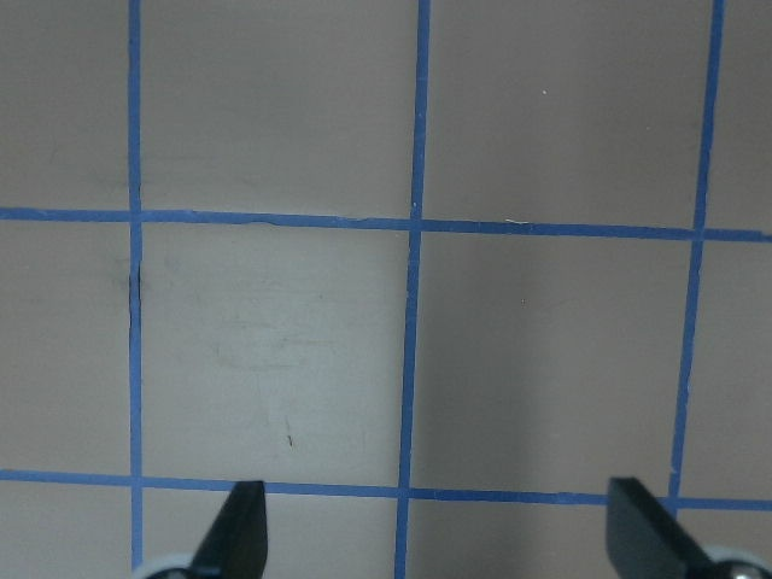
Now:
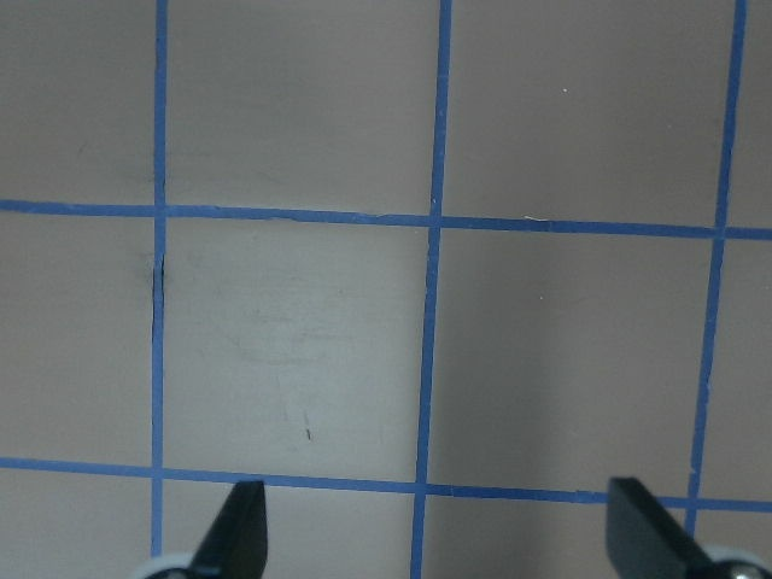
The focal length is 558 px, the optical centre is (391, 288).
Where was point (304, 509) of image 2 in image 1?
[287, 515]
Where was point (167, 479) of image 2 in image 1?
[146, 487]
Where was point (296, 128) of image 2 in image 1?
[273, 131]
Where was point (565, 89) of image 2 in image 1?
[544, 91]
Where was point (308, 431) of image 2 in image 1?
[289, 437]
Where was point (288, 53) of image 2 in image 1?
[265, 55]
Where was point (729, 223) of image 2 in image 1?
[707, 225]
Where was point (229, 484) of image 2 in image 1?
[211, 490]
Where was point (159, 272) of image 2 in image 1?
[136, 278]
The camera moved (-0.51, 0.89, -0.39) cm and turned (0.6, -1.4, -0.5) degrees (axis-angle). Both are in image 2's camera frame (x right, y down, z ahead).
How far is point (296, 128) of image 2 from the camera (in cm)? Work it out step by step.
Same point in image 1: (273, 131)
Lens distortion: small
With the camera's turn undone = (273, 131) rotated by (-0.6, 1.4, 0.5) degrees = (289, 137)
Disparity in y = 137 - 128 = 9 px, too small to triangulate
Depth ≈ 47.9 cm
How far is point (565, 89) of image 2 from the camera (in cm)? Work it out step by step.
Same point in image 1: (544, 91)
Lens distortion: small
With the camera's turn undone = (544, 91) rotated by (-0.6, 1.4, 0.5) degrees = (560, 98)
Disparity in y = 98 - 89 = 9 px, too small to triangulate
Depth ≈ 46.8 cm
